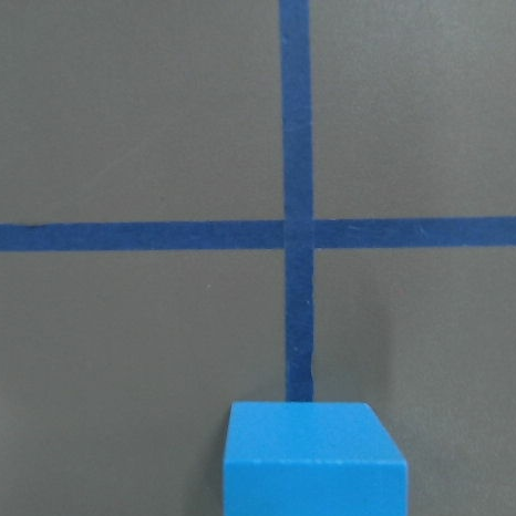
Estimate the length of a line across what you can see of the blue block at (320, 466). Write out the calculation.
Real span: about 4.6 cm
Endpoints: (224, 466), (406, 466)
Span in pixels = 406 - 224 = 182 px
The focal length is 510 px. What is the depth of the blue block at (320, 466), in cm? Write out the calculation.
Distance = focal length * real span / span in pixels = 510 * 4.6 / 182 = 12.9 cm
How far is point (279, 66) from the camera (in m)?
0.176
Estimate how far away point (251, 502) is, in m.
0.131
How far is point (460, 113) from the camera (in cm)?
17.2
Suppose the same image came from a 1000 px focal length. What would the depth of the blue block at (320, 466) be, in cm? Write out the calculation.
Distance = focal length * real span / span in pixels = 1000 * 4.6 / 182 = 25.3 cm
